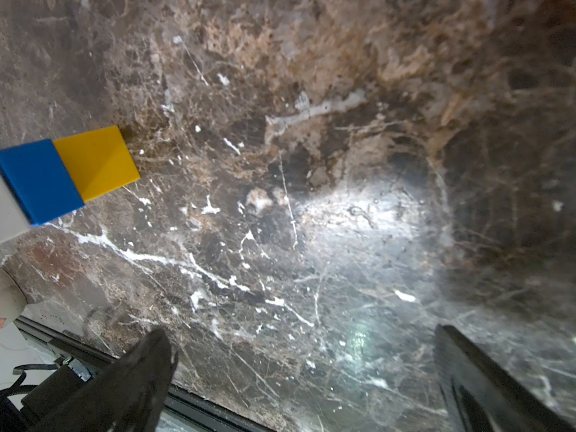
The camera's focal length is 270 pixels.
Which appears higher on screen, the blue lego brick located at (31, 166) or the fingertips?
the blue lego brick located at (31, 166)
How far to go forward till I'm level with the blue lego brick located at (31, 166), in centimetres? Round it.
4 centimetres
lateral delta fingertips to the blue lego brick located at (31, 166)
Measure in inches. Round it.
left: 5 inches
